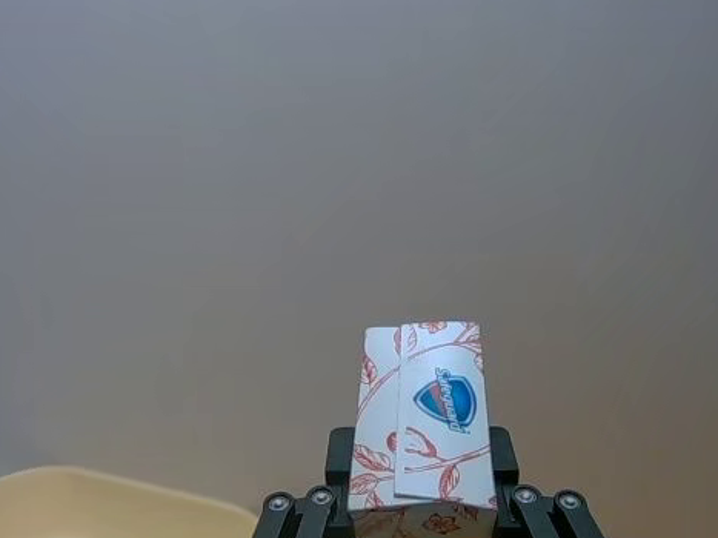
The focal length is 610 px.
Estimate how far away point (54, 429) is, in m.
0.50
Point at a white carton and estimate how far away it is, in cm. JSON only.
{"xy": [422, 492], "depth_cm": 14.2}
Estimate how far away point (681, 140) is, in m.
0.31
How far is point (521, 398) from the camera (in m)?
0.38
